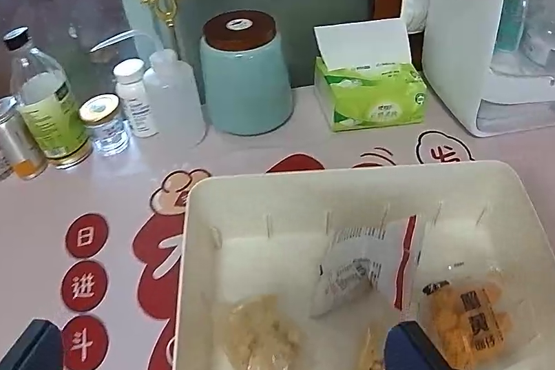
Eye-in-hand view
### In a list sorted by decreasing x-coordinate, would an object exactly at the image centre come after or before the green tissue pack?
after

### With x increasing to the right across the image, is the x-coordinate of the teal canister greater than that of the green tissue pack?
no

